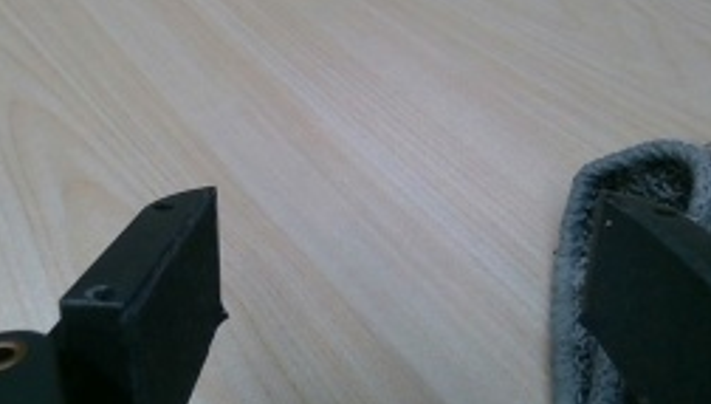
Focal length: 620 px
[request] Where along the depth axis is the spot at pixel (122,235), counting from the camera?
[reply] 0.082 meters
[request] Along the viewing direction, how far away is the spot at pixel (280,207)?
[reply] 0.164 meters
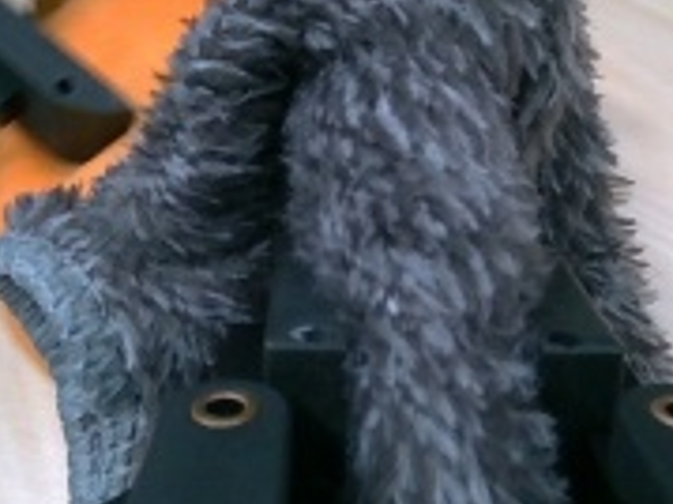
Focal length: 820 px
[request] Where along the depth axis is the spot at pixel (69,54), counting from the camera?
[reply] 0.143 meters
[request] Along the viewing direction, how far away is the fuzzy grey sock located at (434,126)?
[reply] 0.075 meters
